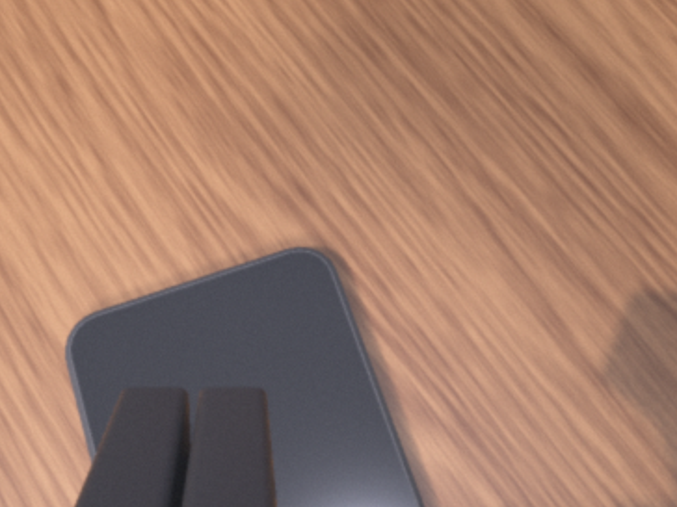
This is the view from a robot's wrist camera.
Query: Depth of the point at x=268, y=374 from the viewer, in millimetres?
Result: ~258 millimetres.
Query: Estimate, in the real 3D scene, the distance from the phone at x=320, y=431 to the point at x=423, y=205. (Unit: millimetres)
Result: ~71 millimetres.
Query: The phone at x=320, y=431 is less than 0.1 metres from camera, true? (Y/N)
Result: N.
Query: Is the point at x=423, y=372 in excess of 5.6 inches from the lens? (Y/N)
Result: Y.
